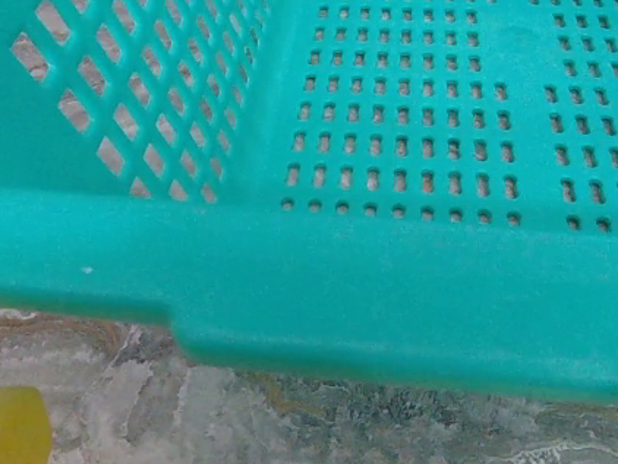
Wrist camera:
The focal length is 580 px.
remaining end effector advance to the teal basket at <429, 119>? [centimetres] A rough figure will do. Roughly 14 centimetres.
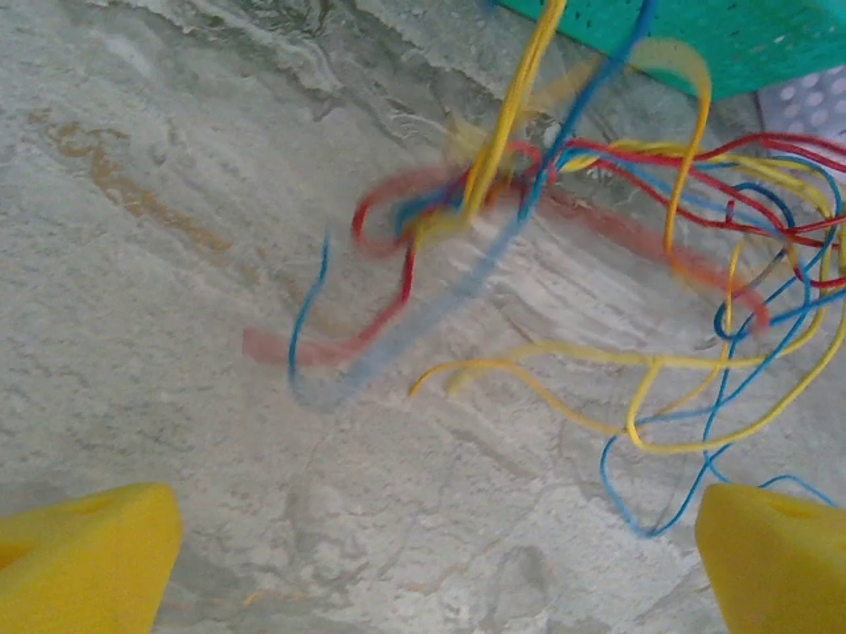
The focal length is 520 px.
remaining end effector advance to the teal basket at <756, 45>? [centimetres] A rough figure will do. Roughly 25 centimetres.
